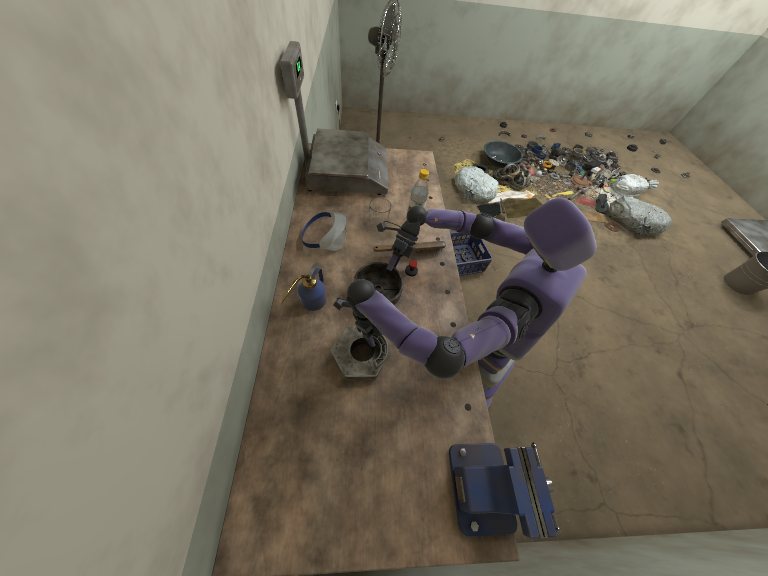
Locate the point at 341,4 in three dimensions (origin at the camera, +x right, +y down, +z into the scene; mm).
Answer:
(-403, -2690, 2583)

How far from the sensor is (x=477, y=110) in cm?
340.1

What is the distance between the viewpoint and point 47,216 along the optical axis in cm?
23.9

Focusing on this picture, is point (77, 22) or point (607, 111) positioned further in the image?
point (607, 111)

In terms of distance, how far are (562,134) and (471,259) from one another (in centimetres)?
260.6

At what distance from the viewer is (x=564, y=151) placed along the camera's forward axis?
3.076 m

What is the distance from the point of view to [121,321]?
316mm

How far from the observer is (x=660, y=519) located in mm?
1354

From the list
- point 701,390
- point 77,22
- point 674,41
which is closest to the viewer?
point 77,22

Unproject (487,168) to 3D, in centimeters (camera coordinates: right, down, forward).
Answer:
(106.0, -122.4, 278.9)

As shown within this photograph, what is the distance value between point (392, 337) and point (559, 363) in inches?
66.64

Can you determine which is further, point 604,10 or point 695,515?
point 604,10

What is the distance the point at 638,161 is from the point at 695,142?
96.6cm

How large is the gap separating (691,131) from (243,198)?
5.372 m

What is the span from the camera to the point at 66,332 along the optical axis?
10.11 inches

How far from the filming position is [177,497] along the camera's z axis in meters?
0.422

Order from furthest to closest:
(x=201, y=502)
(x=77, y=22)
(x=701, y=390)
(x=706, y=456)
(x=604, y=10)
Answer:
(x=604, y=10) → (x=701, y=390) → (x=706, y=456) → (x=201, y=502) → (x=77, y=22)

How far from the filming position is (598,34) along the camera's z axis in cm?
281.7

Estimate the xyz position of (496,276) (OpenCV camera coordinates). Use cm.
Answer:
(86.7, -8.9, 209.9)

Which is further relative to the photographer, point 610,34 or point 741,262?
point 610,34

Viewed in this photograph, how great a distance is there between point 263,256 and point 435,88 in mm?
3434

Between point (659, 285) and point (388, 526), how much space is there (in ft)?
9.124

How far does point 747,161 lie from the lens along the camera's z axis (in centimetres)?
293.7
